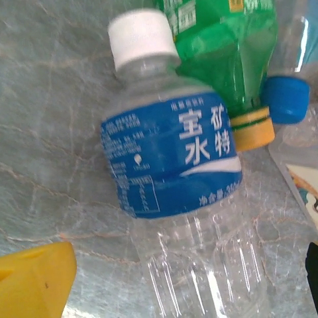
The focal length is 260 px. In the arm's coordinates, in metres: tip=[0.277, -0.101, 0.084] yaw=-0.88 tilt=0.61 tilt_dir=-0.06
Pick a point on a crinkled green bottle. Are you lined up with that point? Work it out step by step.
Crinkled green bottle: pixel (221, 46)
Where the gripper would land, going straight down: (170, 241)
Offset right in the image ~ 0.028 m
Offset up in the image ~ 0.087 m
Image right, in the arm's axes = (cos(yaw), sin(yaw)) = (cos(-0.88), sin(-0.88)) = (0.637, -0.771)
Image up, in the arm's axes = (-sin(yaw), cos(yaw)) = (0.771, 0.637)
Move = offset right * image right + offset up * image up = 0.028 * (0.637, -0.771) + 0.087 * (0.771, 0.637) = (0.085, 0.034) m
New position = tip + move = (0.277, -0.101) + (0.085, 0.034) = (0.362, -0.067) m
Distance to move = sqrt(0.085**2 + 0.034**2) = 0.092 m
Lined up (within 0.02 m)? 0.092 >= 0.02, so no
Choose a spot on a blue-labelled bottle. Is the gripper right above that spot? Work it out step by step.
Blue-labelled bottle: pixel (175, 166)
Where the gripper would land, going straight down: (170, 241)
Offset right in the image ~ -0.001 m
Offset up in the image ~ 0.032 m
Image right, in the arm's axes = (cos(yaw), sin(yaw)) = (cos(-0.88), sin(-0.88)) = (0.637, -0.771)
Image up, in the arm's axes = (-sin(yaw), cos(yaw)) = (0.771, 0.637)
Move = offset right * image right + offset up * image up = -0.001 * (0.637, -0.771) + 0.032 * (0.771, 0.637) = (0.024, 0.021) m
New position = tip + move = (0.277, -0.101) + (0.024, 0.021) = (0.301, -0.080) m
Distance to move = sqrt(0.024**2 + 0.021**2) = 0.032 m
Lined up (within 0.02 m)? 0.032 >= 0.02, so no
